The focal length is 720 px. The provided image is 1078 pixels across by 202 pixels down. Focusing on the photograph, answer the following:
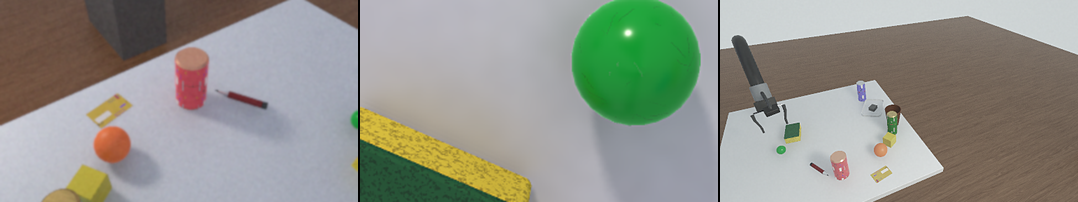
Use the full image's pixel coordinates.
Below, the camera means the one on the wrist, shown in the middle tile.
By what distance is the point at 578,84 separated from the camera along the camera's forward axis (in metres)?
0.23

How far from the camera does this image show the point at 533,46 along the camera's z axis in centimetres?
25.9

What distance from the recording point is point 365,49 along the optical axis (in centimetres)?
26.2

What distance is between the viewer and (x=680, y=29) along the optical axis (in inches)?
8.74

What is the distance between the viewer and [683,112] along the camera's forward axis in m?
0.26

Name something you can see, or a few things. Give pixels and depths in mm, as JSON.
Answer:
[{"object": "ball", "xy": [635, 61], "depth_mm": 216}]

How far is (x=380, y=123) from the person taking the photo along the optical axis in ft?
0.84

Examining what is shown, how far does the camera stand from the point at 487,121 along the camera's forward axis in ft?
0.87
